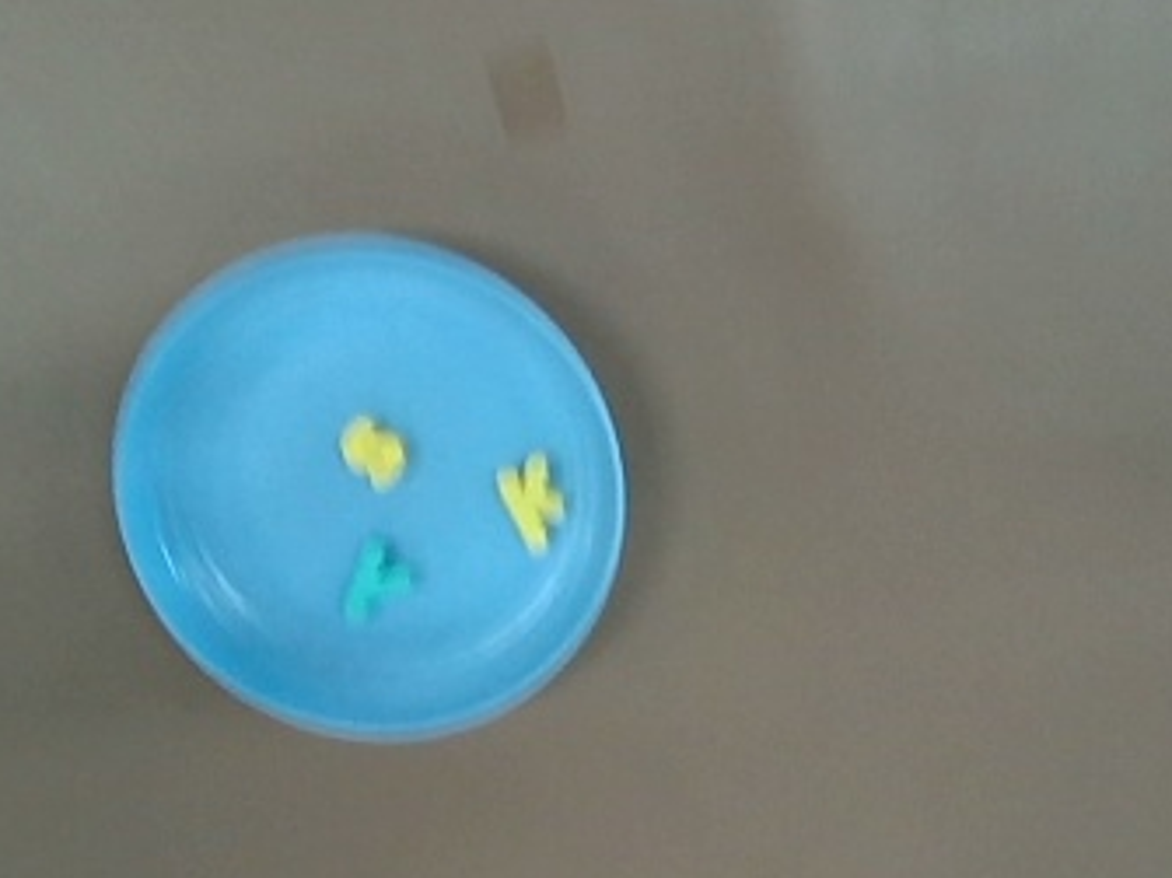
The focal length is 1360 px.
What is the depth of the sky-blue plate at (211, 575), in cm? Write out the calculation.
Real span ≈ 19.9 cm
Opposite edges: (113, 487), (627, 487)
Span in pixels = 627 - 113 = 514 px
Distance from the camera = focal length * real span / span in pixels = 1360 * 19.9 / 514 = 52.7 cm
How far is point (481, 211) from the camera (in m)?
0.515
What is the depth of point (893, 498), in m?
0.542
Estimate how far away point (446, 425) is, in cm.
53.6
